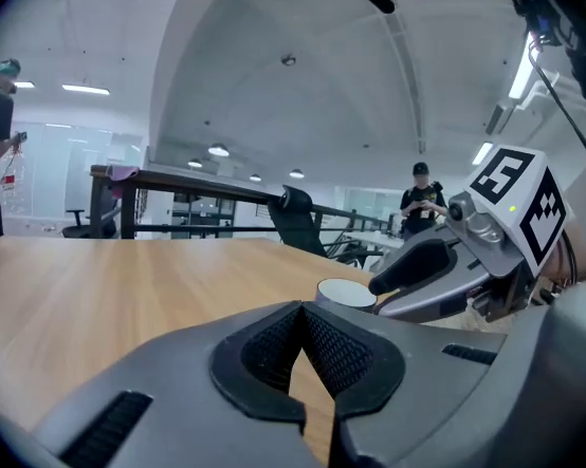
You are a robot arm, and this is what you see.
- standing person pixel: (421, 199)
- farther from camera (the point at (191, 304) vs the point at (193, 275)): The point at (193, 275).
- pixel of the black railing: (200, 183)
- pixel of the cup: (344, 294)
- the point at (308, 205) vs the point at (193, 245) nearer: The point at (193, 245).
